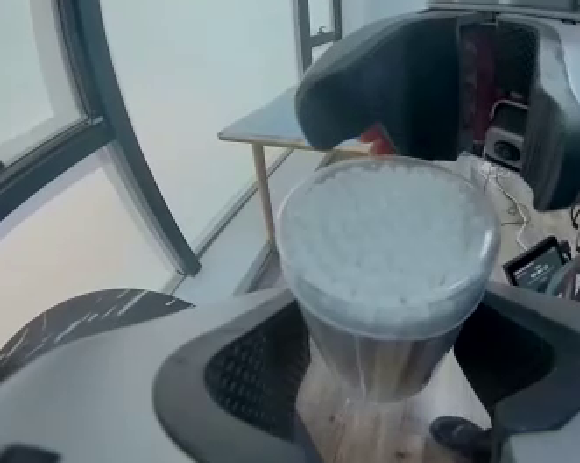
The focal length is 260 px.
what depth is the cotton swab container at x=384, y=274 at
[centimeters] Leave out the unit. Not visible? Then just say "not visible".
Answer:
6
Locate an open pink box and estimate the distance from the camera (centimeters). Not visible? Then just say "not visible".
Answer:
not visible
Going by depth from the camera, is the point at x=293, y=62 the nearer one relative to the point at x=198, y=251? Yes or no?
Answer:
No
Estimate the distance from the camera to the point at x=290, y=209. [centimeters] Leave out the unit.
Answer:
7
